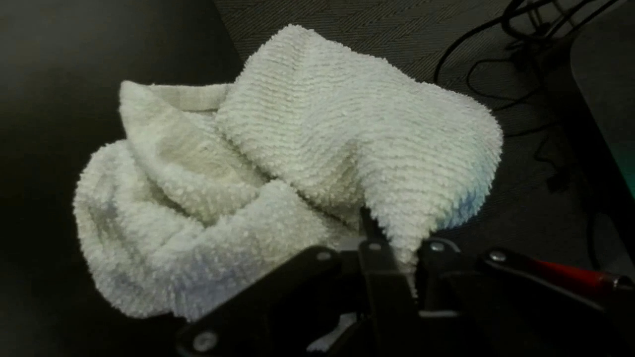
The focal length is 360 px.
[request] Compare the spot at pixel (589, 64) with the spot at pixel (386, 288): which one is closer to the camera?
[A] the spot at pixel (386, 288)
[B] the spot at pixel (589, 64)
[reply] [A]
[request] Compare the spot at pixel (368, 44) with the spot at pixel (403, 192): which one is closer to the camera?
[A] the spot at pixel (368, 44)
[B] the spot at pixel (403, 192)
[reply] [B]
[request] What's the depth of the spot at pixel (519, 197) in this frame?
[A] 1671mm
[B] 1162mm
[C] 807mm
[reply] [B]
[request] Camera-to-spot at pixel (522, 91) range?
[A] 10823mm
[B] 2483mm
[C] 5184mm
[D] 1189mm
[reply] [D]
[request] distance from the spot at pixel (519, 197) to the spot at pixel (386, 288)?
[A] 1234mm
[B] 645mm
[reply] [A]
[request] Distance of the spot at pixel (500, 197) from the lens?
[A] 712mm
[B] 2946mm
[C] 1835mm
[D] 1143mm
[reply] [D]
